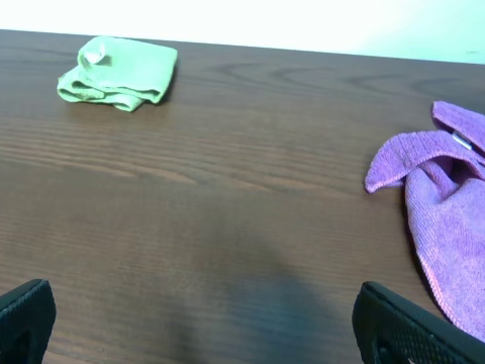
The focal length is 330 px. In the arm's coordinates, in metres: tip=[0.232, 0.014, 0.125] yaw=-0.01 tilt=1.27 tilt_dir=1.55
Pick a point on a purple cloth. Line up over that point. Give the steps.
Purple cloth: at (458, 178)
Going straight down, the gripper lands: below the image
Offset right in the image ~ 0.269 m
Offset up in the image ~ 0.201 m
Image right, in the arm's axes = (cos(yaw), sin(yaw)) = (cos(-0.01), sin(-0.01)) = (1.000, -0.010)
Image up, in the arm's axes = (-sin(yaw), cos(yaw)) = (0.010, 1.000)
Move = offset right * image right + offset up * image up = 0.269 * (1.000, -0.010) + 0.201 * (0.010, 1.000) = (0.271, 0.198) m
New position = tip + move = (0.232, 0.014) + (0.271, 0.198) = (0.503, 0.212) m
Length of the move = sqrt(0.271**2 + 0.198**2) = 0.336 m
Lined up already (within 0.02 m)? 0.336 >= 0.02, so no
